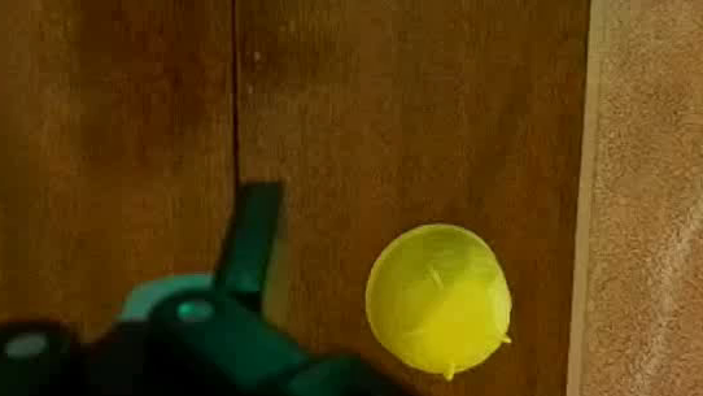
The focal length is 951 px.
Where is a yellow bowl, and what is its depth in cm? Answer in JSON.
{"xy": [439, 300], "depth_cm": 36.2}
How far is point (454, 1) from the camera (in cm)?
38.5
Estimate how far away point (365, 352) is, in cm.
39.9
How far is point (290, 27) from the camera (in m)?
0.377
